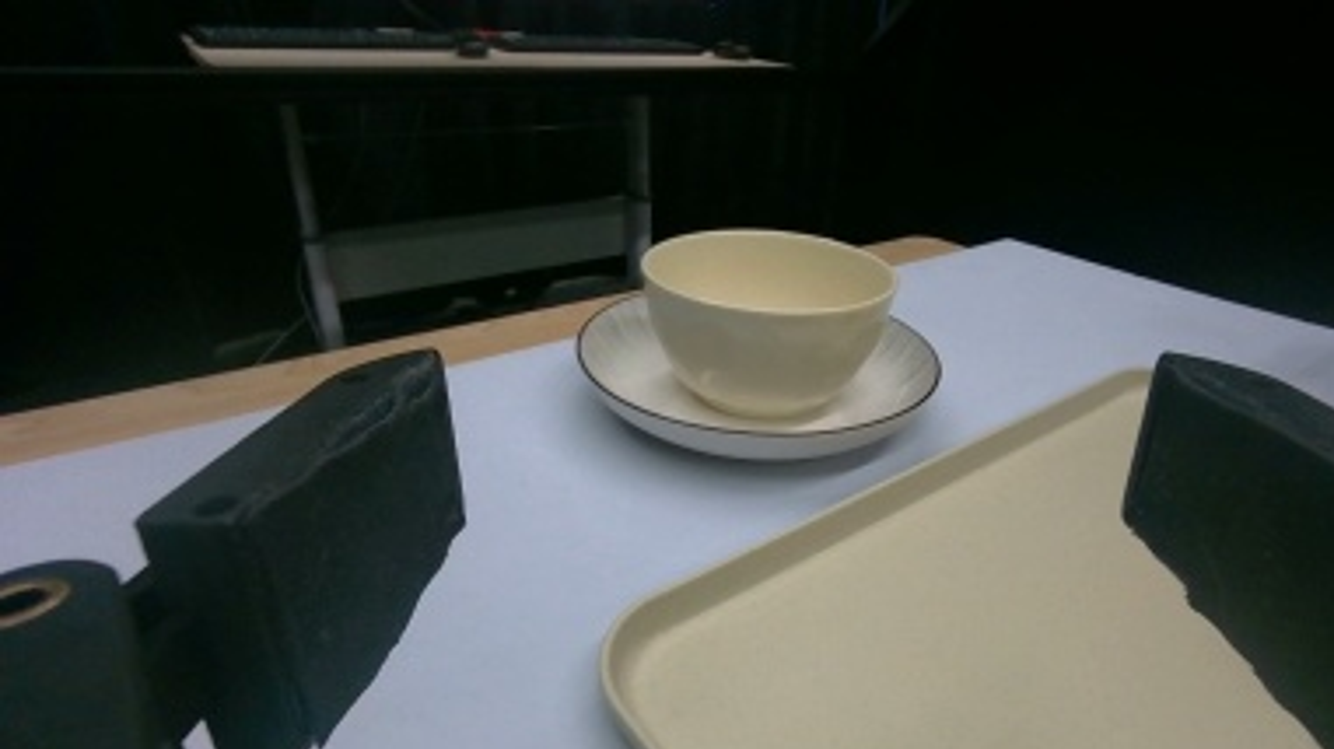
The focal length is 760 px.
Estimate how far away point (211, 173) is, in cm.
143.3
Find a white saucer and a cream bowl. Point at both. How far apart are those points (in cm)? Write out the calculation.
White saucer: at (621, 358), depth ≈ 40.4 cm
Cream bowl: at (765, 337), depth ≈ 31.8 cm
Offset in the image plane ≈ 7.4 cm
Depth offset = 40.4 − 31.8 = 8.6 cm
Straight-line distance = √(offset in the image plane² + depth offset²) = √(7.4² + 8.6²) = 11.3 cm
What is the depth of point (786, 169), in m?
2.657
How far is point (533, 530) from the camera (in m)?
0.294
